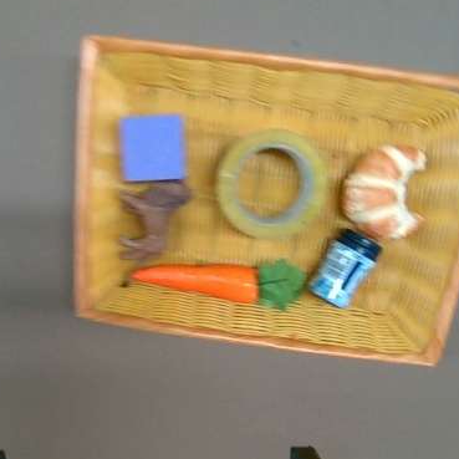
> If a tool sits on the right side of the croissant in the camera's view and pushes it sideways, will the croissant move away from the gripper?
No
> If someone said the camera shows the croissant on the gripper's right, would you disagree or agree?
Agree
> To hold on to the purple cube seen at (152, 138) for as long as possible while panning, which way should the camera go, left or right?
Left
> Which way could the purple cube seen at (152, 138) slide in the image and risk hitting the tape, left or right?
Right
